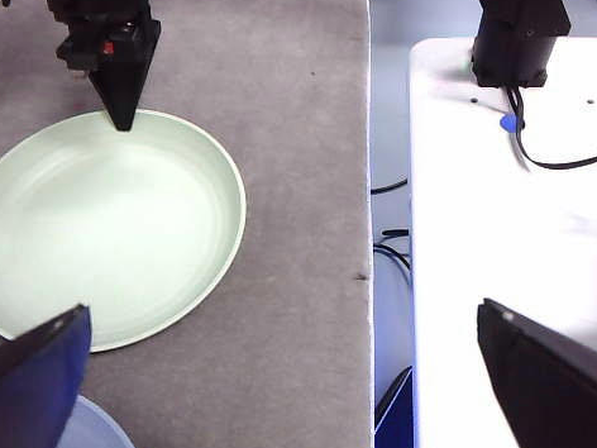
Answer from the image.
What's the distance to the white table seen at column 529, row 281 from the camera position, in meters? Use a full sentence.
Relative to the camera, the white table seen at column 529, row 281 sits at a depth of 0.39m.

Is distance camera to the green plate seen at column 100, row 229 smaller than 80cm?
Yes

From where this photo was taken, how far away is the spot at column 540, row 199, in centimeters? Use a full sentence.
In this image, the depth of the spot at column 540, row 199 is roughly 42cm.

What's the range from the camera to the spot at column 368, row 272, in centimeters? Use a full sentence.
From the lens, the spot at column 368, row 272 is about 40cm away.

